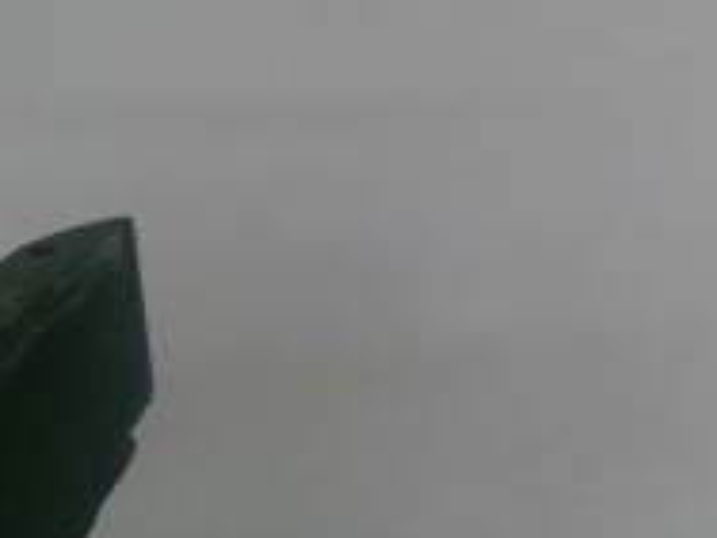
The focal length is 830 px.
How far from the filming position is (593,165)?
0.20 metres

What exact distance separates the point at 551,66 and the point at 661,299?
70 mm

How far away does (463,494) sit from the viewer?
0.15 meters

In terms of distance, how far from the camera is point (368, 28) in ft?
0.69

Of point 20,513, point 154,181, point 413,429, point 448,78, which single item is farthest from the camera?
point 448,78

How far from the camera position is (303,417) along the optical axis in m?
0.16

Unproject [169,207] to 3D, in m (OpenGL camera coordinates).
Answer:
(-0.039, 0.013, -0.178)

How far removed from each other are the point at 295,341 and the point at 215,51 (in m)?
0.08

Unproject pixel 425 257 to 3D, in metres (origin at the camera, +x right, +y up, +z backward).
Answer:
(0.015, 0.003, -0.178)

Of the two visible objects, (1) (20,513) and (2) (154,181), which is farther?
(2) (154,181)

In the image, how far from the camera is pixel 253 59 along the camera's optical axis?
201 mm

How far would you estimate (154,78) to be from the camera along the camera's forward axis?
7.68 inches

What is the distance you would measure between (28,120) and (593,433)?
136 mm

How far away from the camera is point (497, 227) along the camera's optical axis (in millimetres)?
184

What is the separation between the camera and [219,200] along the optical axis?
7.07 inches

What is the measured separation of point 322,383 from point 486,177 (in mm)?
64

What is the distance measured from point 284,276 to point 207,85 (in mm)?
54

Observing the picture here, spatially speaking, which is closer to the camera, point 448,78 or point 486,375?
point 486,375

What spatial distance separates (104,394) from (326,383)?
0.262 feet

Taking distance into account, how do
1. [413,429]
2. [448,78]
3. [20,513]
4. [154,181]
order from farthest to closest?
[448,78] → [154,181] → [413,429] → [20,513]

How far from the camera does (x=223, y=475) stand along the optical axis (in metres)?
0.15

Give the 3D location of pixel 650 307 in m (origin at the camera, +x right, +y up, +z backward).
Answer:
(0.065, -0.008, -0.178)
